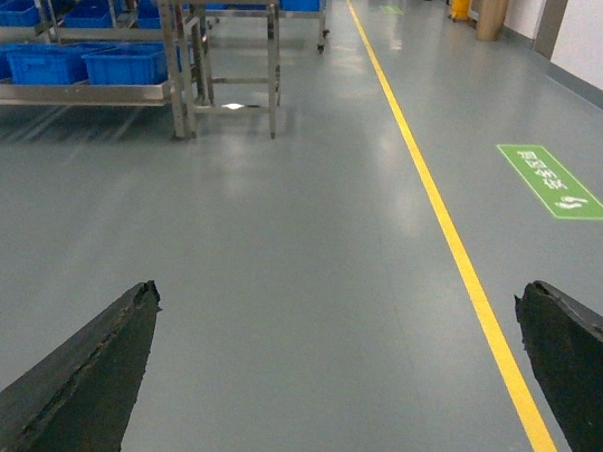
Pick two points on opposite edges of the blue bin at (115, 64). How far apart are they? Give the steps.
Physical size ≈ 39.3 cm
Edge pixels: (87, 64), (165, 64)
Apparent size = 165 - 87 = 78 px
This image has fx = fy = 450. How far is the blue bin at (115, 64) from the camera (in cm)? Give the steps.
Distance = focal length × physical size / apparent size = 450 × 39.3 / 78 = 226.7 cm
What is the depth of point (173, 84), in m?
2.44
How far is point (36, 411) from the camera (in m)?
0.06
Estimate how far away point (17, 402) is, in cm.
6.5
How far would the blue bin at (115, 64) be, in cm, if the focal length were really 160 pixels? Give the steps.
Distance = focal length × physical size / apparent size = 160 × 39.3 / 78 = 80.6 cm
